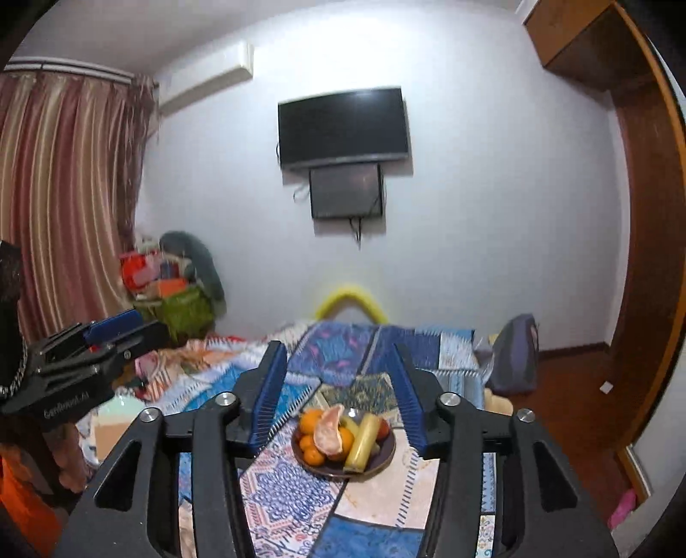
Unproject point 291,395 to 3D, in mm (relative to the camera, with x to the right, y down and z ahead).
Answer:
(-104, 261, 584)

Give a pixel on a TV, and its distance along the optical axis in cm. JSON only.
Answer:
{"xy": [343, 125], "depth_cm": 125.8}

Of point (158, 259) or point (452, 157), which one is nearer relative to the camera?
point (452, 157)

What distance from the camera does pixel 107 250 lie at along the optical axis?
4.328 ft

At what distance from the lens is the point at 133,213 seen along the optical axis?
1.642 m

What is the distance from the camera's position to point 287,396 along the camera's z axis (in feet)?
1.920

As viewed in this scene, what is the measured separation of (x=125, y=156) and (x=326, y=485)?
2328 mm

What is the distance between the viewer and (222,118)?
1449 mm

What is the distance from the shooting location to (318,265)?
1.577 meters

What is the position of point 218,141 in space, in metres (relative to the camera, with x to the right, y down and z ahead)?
(-0.801, -0.979, 1.499)

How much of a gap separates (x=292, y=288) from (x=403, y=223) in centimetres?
77.7

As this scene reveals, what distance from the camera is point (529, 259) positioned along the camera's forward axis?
1.276 metres

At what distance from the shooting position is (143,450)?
49mm

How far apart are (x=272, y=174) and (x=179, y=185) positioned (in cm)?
79.9

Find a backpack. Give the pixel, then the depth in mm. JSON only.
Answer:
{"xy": [514, 356], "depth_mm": 1196}

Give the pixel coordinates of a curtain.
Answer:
(64, 193)

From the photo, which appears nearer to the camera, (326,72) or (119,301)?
(326,72)

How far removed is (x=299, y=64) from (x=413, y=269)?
1.493 metres

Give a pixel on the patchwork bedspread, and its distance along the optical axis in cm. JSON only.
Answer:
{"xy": [296, 485], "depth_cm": 34.9}

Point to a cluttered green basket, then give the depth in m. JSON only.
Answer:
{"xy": [180, 309], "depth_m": 1.472}

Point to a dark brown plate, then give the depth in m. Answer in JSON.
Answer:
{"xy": [383, 450], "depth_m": 0.409}

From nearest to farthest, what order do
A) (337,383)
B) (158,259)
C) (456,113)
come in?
(337,383), (456,113), (158,259)

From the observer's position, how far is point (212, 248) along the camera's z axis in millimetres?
1701
